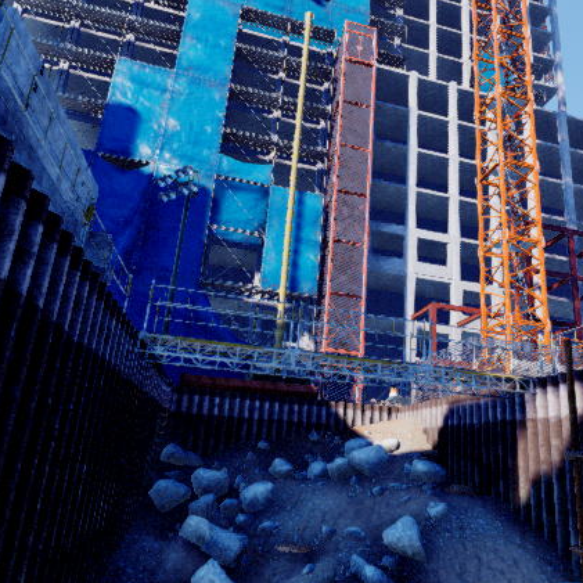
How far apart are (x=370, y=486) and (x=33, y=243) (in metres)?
15.0

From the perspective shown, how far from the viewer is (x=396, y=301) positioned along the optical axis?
3882 centimetres

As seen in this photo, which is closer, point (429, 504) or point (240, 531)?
point (429, 504)

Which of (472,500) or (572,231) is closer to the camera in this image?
(472,500)

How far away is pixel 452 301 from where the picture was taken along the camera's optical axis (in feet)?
116

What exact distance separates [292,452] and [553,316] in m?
32.6

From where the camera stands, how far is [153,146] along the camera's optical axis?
33.1 meters

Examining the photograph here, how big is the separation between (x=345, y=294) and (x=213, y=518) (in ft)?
60.1

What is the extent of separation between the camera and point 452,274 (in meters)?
36.0

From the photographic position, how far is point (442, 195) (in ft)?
127

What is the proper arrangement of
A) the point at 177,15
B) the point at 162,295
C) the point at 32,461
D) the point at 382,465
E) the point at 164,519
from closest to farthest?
1. the point at 32,461
2. the point at 164,519
3. the point at 382,465
4. the point at 162,295
5. the point at 177,15

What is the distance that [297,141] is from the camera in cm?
3464

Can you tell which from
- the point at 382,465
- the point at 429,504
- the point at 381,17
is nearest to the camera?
the point at 429,504

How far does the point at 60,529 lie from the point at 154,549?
256 inches

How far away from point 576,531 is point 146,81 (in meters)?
37.0

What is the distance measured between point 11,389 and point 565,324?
35.4 metres

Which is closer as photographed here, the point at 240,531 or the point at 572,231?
the point at 240,531

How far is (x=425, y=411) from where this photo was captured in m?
20.2

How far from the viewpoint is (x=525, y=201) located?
4479 cm

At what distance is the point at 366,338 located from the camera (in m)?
37.2

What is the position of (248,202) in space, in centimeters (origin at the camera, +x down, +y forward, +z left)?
(-631, 3338, 299)

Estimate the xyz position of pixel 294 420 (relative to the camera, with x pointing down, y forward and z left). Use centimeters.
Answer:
(668, 2233, -19)

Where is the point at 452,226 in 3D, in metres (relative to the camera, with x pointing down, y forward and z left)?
(-5.45, 37.50, -13.81)
